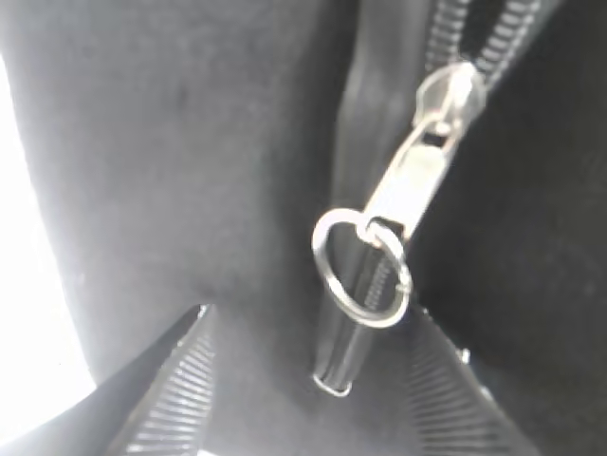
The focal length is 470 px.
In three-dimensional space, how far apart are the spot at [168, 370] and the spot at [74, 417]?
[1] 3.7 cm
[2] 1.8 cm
[2]
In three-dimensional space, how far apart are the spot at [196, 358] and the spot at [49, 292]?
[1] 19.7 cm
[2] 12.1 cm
[2]
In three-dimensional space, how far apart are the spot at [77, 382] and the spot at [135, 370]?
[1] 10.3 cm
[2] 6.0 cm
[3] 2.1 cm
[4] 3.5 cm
[1]
